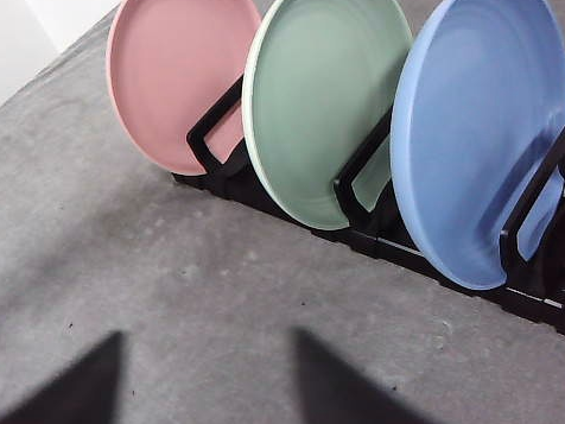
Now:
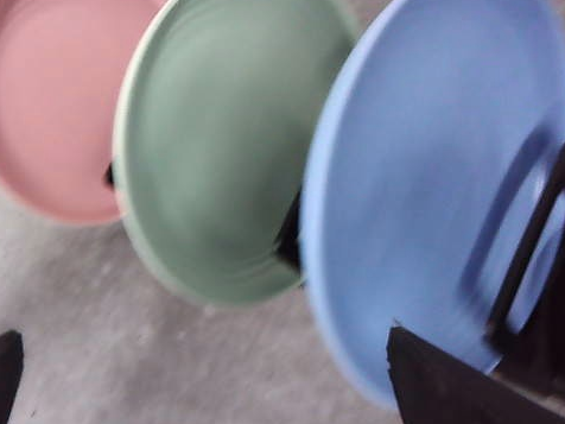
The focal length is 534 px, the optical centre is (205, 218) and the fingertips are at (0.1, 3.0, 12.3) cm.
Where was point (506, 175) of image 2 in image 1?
[518, 160]
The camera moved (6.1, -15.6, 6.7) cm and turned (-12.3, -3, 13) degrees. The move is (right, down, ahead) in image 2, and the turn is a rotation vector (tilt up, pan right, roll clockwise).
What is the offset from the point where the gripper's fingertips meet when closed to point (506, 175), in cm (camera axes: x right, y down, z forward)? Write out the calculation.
In image 1: (518, 160)
Lens distortion: small
Corrected for the turn = (518, 160) rotated by (12.3, 3, -13) degrees = (541, -45)
Parallax in y = -45 - 175 = -220 px
Pixels from centre = -45 - 218 = -263 px
Depth = (focal length * move down - pixels from centre * move ahead) / parallax = (534 * (-15.6) - (-263) * 6.7) / (-220) = (-8330.4 - (-1762.1)) / (-220) = -6568.3 / (-220) = 29.9 cm
Right of the camera ≈ 16.7 cm
Down from the camera ≈ -2.4 cm
From the fingertips = (right, down, depth) - fingertips = (16.7, -2.4, 29.9) - (0.1, 3.0, 12.3) = (16.6, -5.4, 17.6) cm
If I closed now, would that point be between the fingertips? no
